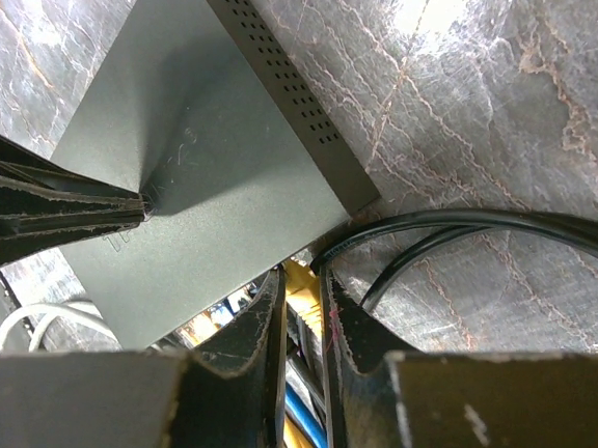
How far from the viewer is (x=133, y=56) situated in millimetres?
143

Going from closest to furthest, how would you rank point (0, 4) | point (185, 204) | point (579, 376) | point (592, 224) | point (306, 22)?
point (579, 376) → point (592, 224) → point (306, 22) → point (185, 204) → point (0, 4)

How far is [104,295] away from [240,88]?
0.138 metres

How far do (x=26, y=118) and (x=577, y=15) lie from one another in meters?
0.270

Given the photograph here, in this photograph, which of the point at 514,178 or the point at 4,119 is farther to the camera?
the point at 4,119

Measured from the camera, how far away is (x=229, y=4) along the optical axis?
5.06 inches

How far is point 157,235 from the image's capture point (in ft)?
0.553

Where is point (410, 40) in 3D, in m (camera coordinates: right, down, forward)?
(0.033, -0.054, 0.118)

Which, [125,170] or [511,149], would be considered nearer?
[511,149]

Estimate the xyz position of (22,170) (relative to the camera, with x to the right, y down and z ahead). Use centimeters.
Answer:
(-9.6, -1.9, 14.3)

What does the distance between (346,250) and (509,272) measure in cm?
5.5

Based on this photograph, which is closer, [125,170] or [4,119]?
[125,170]

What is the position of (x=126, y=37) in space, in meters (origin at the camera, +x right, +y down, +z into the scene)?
(-0.060, -0.065, 0.142)

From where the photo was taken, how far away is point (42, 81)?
220 millimetres

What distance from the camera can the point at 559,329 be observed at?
0.121 m

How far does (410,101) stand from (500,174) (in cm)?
3.5

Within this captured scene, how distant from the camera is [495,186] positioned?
0.389ft

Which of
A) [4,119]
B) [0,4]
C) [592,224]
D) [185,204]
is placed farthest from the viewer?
[4,119]

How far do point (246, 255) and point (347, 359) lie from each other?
8.2cm

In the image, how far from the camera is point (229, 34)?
0.120m

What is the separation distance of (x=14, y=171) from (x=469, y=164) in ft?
0.466

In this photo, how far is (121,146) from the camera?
16.2 centimetres

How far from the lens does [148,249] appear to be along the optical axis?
175 millimetres
